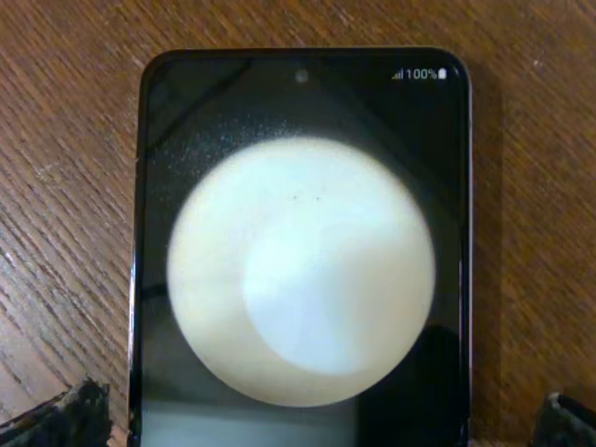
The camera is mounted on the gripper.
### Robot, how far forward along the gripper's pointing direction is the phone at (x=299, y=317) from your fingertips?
9 millimeters.

